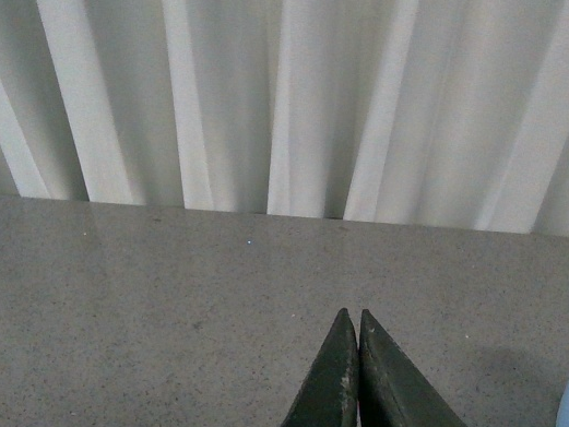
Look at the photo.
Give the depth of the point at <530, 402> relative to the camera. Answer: 381 mm.
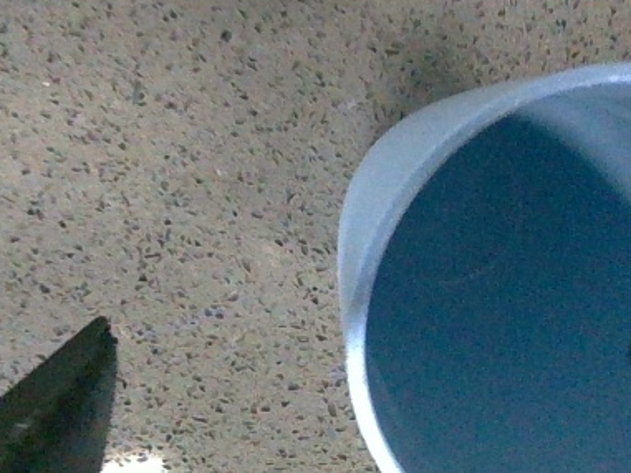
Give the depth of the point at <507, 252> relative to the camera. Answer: 194 mm.
